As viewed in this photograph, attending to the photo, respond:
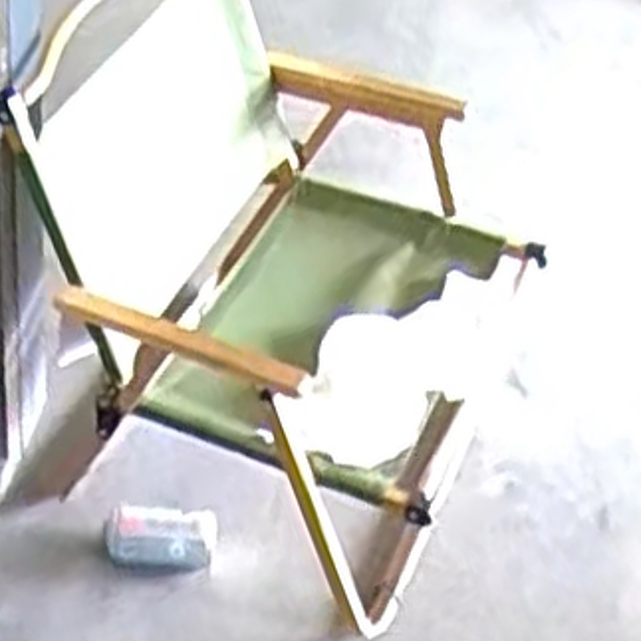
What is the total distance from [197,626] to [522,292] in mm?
586

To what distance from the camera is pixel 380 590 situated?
5.272ft

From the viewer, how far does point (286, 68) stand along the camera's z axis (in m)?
1.694

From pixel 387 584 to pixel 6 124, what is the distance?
72.1 cm

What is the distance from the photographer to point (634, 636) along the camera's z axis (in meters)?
1.660

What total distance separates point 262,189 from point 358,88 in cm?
23.4

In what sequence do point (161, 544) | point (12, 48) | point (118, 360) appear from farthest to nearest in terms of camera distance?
1. point (161, 544)
2. point (118, 360)
3. point (12, 48)

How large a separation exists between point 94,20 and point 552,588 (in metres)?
0.894

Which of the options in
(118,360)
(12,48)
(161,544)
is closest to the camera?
(12,48)

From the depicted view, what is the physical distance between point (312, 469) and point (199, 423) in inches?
8.38

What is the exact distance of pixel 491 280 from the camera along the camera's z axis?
1715 millimetres

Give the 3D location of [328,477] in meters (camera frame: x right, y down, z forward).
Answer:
(0.008, 0.164, 1.400)

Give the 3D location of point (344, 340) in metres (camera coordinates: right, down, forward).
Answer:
(0.028, 0.024, 1.596)

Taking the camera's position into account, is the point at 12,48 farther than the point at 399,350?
No

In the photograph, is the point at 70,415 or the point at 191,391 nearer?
the point at 191,391

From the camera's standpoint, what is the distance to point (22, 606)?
62.03 inches

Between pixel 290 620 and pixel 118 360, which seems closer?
pixel 118 360

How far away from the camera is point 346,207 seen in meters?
1.756

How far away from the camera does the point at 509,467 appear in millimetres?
1841

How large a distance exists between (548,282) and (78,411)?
2.135ft

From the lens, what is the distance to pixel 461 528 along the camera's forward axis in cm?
177.8

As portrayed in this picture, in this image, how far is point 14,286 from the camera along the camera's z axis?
150.5cm

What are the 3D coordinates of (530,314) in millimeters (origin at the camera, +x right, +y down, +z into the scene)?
(276, -8, 1753)
